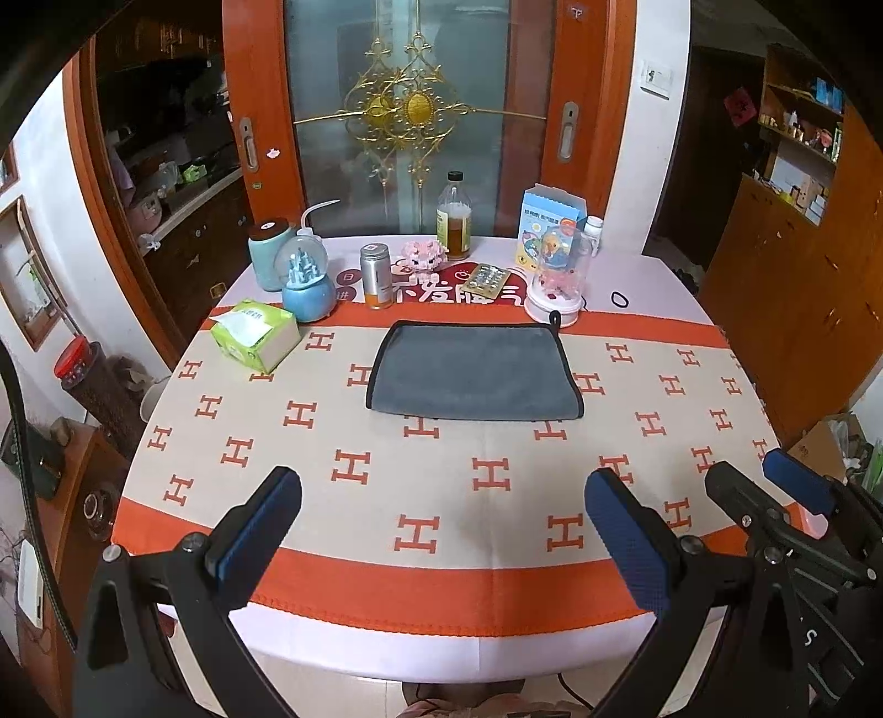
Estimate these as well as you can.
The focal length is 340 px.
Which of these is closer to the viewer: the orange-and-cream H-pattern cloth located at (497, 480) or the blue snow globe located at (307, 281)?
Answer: orange-and-cream H-pattern cloth
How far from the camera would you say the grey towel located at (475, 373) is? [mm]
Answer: 493
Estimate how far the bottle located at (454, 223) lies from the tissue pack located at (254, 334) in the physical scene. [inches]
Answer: 17.4
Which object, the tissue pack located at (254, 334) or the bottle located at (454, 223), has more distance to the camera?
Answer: bottle
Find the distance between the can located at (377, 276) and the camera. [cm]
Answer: 56.0
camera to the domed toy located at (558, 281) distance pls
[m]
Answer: 0.535
